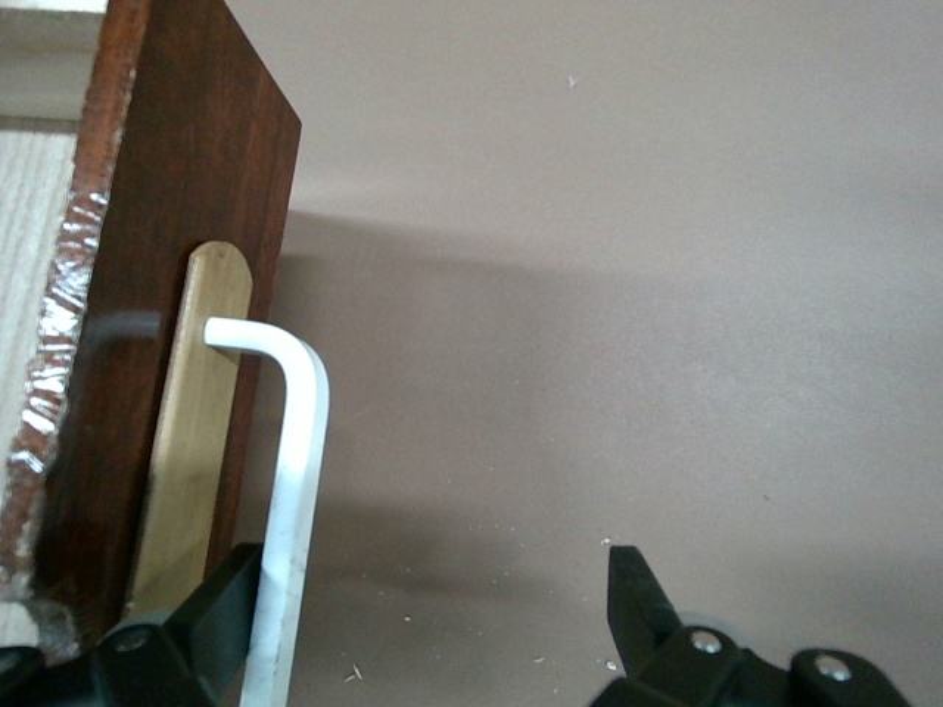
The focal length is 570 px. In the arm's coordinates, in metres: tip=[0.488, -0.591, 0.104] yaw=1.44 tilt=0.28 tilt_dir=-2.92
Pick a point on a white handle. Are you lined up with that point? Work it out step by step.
White handle: at (270, 659)
Going straight down, the gripper lands at: (479, 527)
Gap right in the picture ≈ -0.037 m
Gap up in the picture ≈ -0.014 m
Picture right, in the arm's axes = (cos(yaw), sin(yaw)) = (cos(1.44), sin(1.44)) = (0.130, 0.991)
Picture up, in the arm's axes = (-sin(yaw), cos(yaw)) = (-0.991, 0.130)
Move = gap right · picture right + gap up · picture up = -0.037 · (0.130, 0.991) + (-0.014) · (-0.991, 0.130) = (0.009, -0.038) m
Goal = tip + move = (0.488, -0.591) + (0.009, -0.038) = (0.497, -0.629) m
Distance to move = √(0.009² + (-0.038)²) = 0.039 m
Lined up (within 0.02 m)? 0.039 ≥ 0.02, so no
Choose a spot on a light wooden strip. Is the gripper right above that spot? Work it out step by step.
Light wooden strip: at (201, 374)
Going straight down, the gripper lands at: (479, 527)
Gap right in the picture ≈ -0.061 m
Gap up in the picture ≈ 0.057 m
Picture right, in the arm's axes = (cos(yaw), sin(yaw)) = (cos(1.44), sin(1.44)) = (0.130, 0.991)
Picture up, in the arm's axes = (-sin(yaw), cos(yaw)) = (-0.991, 0.130)
Move = gap right · picture right + gap up · picture up = -0.061 · (0.130, 0.991) + 0.057 · (-0.991, 0.130) = (-0.064, -0.053) m
Goal = tip + move = (0.488, -0.591) + (-0.064, -0.053) = (0.424, -0.644) m
Distance to move = √((-0.064)² + (-0.053)²) = 0.083 m
Lined up (within 0.02 m)? 0.083 ≥ 0.02, so no
